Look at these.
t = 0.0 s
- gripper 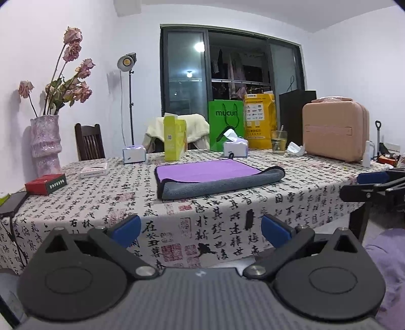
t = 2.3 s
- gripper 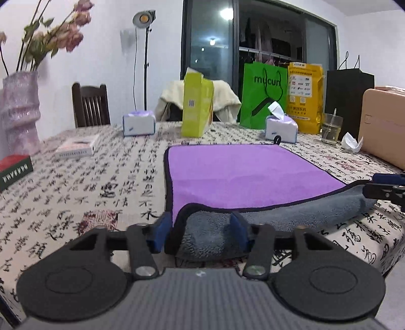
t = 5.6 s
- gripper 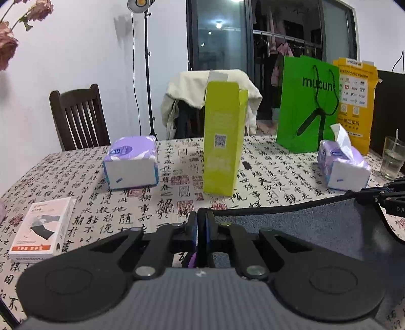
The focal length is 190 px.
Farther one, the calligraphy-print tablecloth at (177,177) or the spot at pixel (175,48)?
spot at pixel (175,48)

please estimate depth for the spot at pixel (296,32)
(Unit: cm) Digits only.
247.2

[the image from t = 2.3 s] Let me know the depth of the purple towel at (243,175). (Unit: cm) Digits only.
28.9

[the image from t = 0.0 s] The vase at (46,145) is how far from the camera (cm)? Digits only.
50.8

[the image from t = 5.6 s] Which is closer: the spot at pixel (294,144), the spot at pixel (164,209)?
spot at pixel (164,209)

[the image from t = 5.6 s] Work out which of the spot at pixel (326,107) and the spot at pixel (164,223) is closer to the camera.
spot at pixel (164,223)

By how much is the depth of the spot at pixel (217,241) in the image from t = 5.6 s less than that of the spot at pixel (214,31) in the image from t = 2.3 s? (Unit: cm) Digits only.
175.9

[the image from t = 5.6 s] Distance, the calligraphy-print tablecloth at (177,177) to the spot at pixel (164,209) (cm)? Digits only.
10.1

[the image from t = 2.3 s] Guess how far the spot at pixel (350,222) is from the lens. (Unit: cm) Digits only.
17.0

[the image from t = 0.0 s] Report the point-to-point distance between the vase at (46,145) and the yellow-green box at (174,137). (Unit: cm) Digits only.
51.3

